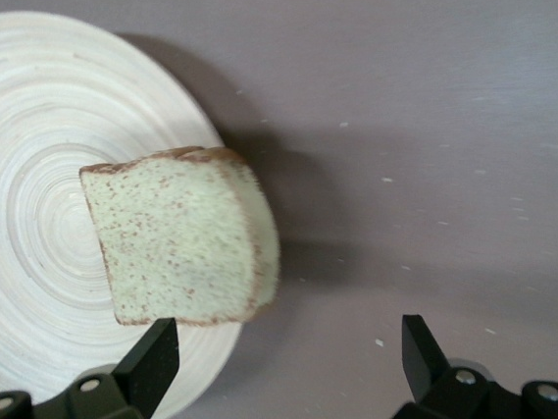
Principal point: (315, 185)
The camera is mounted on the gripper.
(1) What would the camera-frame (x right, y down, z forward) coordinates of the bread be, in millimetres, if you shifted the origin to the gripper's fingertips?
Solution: (-69, -28, 60)
